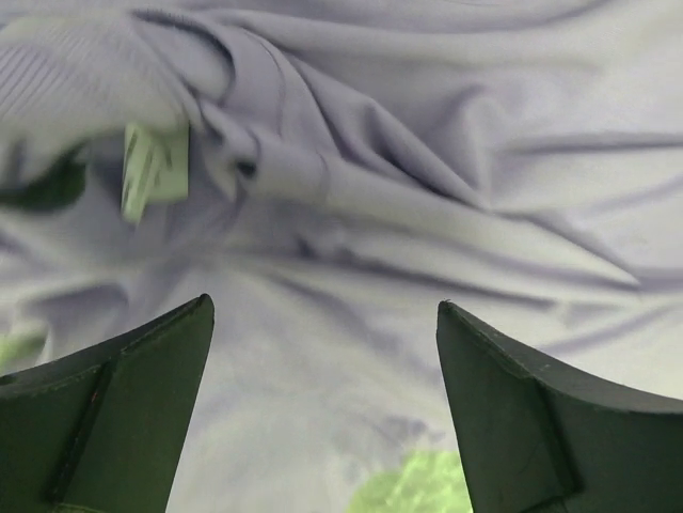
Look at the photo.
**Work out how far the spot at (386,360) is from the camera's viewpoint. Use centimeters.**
22.7 centimeters

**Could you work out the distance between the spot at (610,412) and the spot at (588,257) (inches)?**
9.1 inches

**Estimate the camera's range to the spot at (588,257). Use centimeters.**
25.3 centimeters

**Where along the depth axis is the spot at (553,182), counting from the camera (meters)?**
0.212 meters

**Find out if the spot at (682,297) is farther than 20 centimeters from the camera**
yes

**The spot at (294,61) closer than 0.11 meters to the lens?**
no

